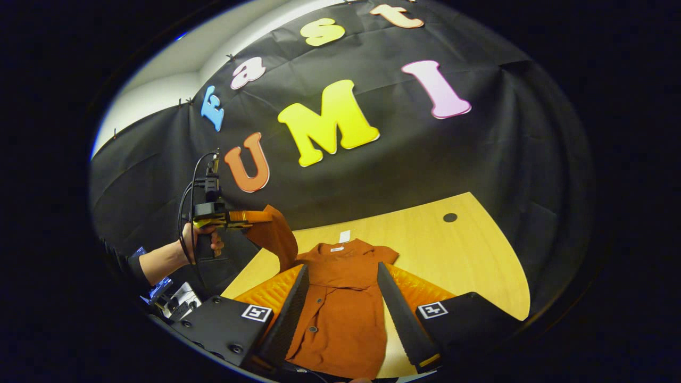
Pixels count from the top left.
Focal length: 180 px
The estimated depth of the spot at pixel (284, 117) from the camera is 65 centimeters.
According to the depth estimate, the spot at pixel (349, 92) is 55 centimeters from the camera.
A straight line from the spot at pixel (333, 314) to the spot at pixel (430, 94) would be 87 centimeters long.
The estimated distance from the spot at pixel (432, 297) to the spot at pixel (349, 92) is 71 centimeters.
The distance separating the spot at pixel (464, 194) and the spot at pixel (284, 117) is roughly 90 centimeters.
